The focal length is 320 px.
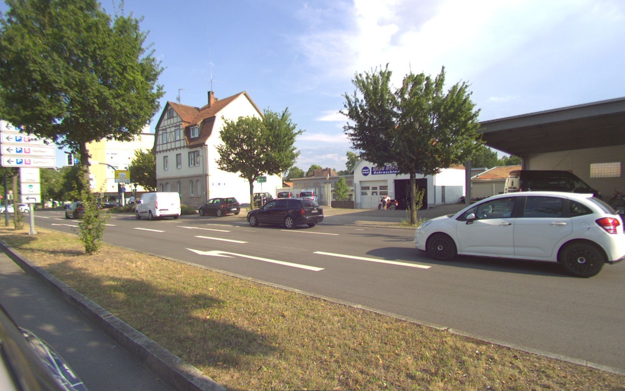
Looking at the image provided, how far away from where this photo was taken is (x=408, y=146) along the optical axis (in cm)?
1593

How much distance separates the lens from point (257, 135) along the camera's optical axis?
72.2ft

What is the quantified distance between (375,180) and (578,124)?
1658cm

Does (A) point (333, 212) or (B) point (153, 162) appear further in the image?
(B) point (153, 162)

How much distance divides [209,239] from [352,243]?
5311mm

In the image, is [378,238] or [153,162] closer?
[378,238]

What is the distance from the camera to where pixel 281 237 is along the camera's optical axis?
11.9 meters

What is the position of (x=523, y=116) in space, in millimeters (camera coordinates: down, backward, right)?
(-3574, -15413, 10257)

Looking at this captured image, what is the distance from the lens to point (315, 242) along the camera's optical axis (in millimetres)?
10459

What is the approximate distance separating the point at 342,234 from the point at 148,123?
25.1 ft

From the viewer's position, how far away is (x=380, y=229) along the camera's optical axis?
14.5 meters

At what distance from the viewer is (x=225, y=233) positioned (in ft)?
45.9

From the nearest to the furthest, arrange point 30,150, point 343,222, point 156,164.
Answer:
point 30,150, point 343,222, point 156,164

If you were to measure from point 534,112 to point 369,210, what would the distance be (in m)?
13.9

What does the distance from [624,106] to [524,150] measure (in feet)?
42.1

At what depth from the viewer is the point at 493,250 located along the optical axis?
6.59 m

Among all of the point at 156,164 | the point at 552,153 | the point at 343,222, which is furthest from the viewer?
the point at 156,164

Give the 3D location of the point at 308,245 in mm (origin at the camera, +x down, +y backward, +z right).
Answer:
(1520, -9933, 38)

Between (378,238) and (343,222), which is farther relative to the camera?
(343,222)

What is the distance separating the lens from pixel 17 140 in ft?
41.5

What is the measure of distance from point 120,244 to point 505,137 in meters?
20.3

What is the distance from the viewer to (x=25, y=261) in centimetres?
727

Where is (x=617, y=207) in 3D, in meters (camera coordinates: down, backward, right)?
(0.22, -5.50, 5.24)
